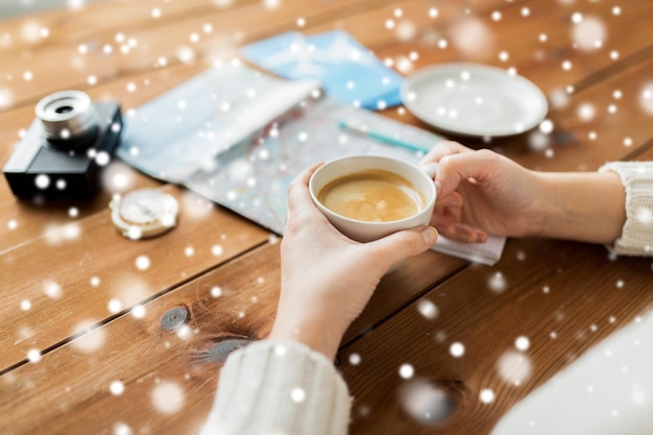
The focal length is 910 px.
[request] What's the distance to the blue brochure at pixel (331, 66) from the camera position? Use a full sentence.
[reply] From where the picture was taken, the blue brochure at pixel (331, 66) is about 98.2 centimetres away.
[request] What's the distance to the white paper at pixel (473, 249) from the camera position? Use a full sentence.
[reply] From where the picture was taken, the white paper at pixel (473, 249) is about 74.9 centimetres away.
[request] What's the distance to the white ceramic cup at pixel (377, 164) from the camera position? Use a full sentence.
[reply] From where the picture was taken, the white ceramic cup at pixel (377, 164) is about 72.7 centimetres away.
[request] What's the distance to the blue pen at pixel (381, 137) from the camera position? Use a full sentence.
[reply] From where the picture was taken, the blue pen at pixel (381, 137) is about 86.2 centimetres away.
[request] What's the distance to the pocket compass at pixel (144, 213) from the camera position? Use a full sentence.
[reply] From where the picture was taken, the pocket compass at pixel (144, 213) is about 76.6 centimetres away.
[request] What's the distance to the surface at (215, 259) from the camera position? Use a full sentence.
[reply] From where the picture was taken, the surface at (215, 259) is about 73.5 centimetres away.
